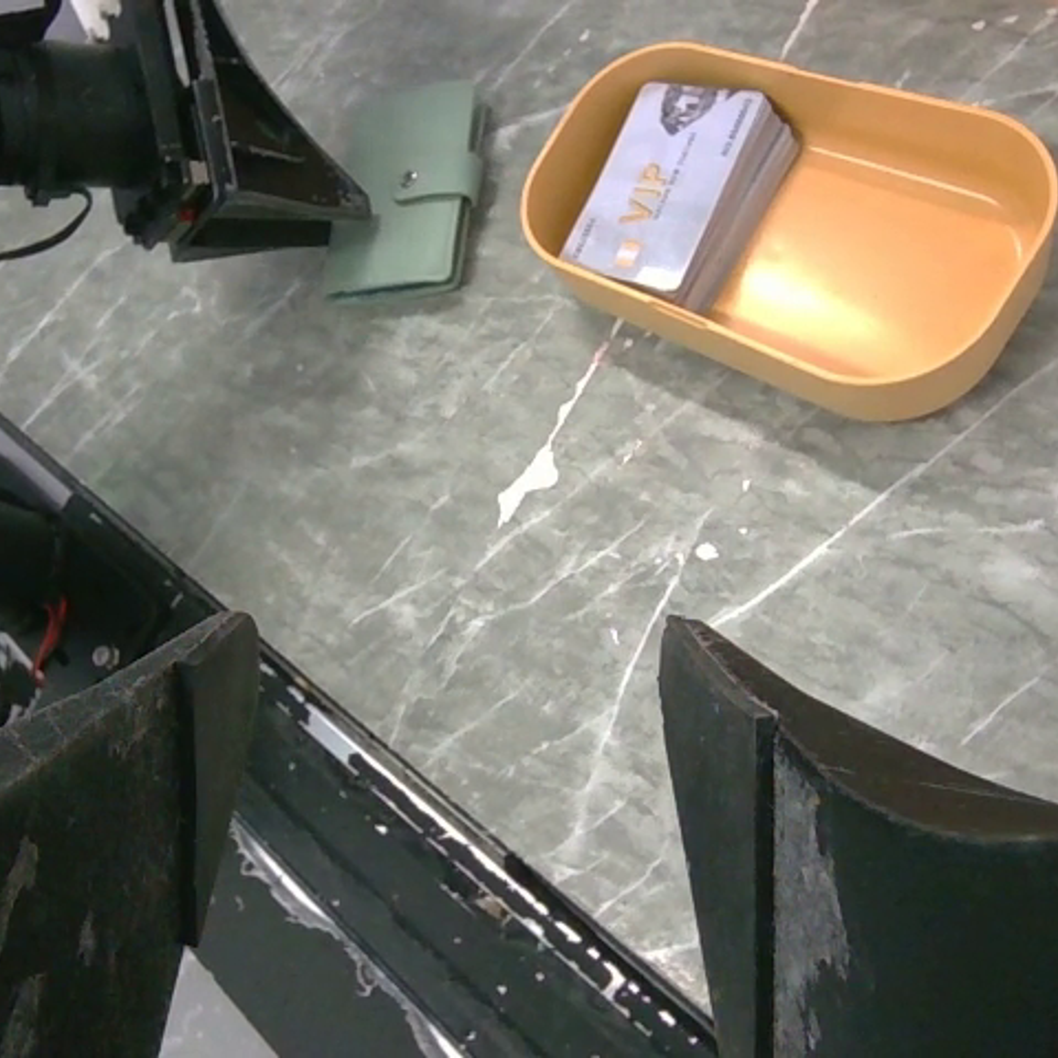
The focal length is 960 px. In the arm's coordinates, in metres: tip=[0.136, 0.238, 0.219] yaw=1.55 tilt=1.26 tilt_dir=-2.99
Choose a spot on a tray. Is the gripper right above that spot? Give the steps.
Tray: pixel (882, 287)
Going straight down, the gripper lands at: (766, 764)
Gap right in the image ~ 0.060 m
Gap up in the image ~ 0.166 m
Image right, in the arm's axes = (cos(yaw), sin(yaw)) = (cos(1.55), sin(1.55)) = (0.021, 1.000)
Image up, in the arm's axes = (-sin(yaw), cos(yaw)) = (-1.000, 0.021)
Move = gap right * image right + gap up * image up = 0.060 * (0.021, 1.000) + 0.166 * (-1.000, 0.021) = (-0.165, 0.063) m
New position = tip + move = (0.136, 0.238) + (-0.165, 0.063) = (-0.029, 0.301) m
Length of the move = sqrt((-0.165)**2 + 0.063**2) = 0.177 m
Lined up (within 0.02 m)? 0.177 >= 0.02, so no
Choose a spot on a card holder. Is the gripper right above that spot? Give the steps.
Card holder: pixel (415, 164)
Going straight down, the gripper lands at: (766, 764)
Gap right in the image ~ -0.137 m
Gap up in the image ~ 0.287 m
Image right, in the arm's axes = (cos(yaw), sin(yaw)) = (cos(1.55), sin(1.55)) = (0.021, 1.000)
Image up, in the arm's axes = (-sin(yaw), cos(yaw)) = (-1.000, 0.021)
Move = gap right * image right + gap up * image up = -0.137 * (0.021, 1.000) + 0.287 * (-1.000, 0.021) = (-0.290, -0.131) m
New position = tip + move = (0.136, 0.238) + (-0.290, -0.131) = (-0.154, 0.107) m
Length of the move = sqrt((-0.290)**2 + (-0.131)**2) = 0.318 m
Lined up (within 0.02 m)? 0.318 >= 0.02, so no
